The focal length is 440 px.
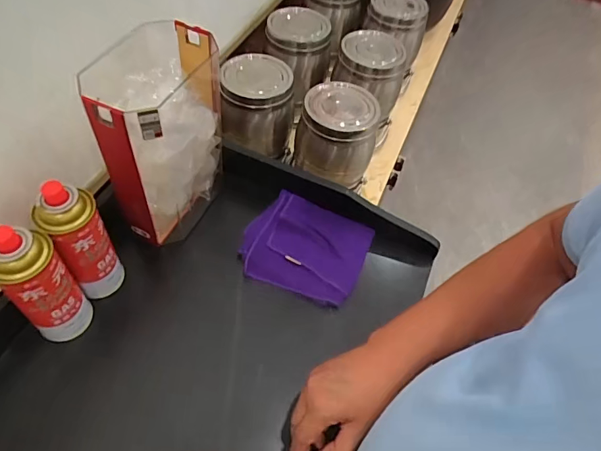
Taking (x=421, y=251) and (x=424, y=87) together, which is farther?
(x=424, y=87)

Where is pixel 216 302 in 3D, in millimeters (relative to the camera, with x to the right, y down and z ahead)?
(-128, 118, 666)

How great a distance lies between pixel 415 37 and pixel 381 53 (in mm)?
153

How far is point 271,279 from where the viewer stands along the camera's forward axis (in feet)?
2.079

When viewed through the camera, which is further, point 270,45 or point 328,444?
point 270,45

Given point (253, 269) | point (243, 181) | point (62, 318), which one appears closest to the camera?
point (62, 318)

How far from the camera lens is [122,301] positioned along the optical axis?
61.8 centimetres

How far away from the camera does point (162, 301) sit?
64.1 centimetres

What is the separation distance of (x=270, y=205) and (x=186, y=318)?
0.223m

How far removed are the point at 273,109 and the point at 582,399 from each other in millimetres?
651

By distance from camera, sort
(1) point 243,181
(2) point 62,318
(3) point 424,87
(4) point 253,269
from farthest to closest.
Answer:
(3) point 424,87
(1) point 243,181
(4) point 253,269
(2) point 62,318

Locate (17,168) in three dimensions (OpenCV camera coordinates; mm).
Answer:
(-330, -66, 503)

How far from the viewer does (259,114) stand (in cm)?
76.6

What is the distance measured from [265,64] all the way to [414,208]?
135.4 centimetres

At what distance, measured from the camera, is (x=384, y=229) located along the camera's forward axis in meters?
0.674

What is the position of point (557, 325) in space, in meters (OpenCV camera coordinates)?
(0.144, 0.056, 0.246)

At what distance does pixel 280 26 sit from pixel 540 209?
191.0cm

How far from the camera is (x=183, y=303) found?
25.69 inches

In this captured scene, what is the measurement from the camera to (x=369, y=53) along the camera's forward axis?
0.862 metres

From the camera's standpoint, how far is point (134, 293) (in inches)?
24.55

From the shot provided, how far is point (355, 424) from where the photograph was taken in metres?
0.438

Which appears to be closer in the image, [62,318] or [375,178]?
[62,318]

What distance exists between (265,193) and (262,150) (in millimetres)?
150
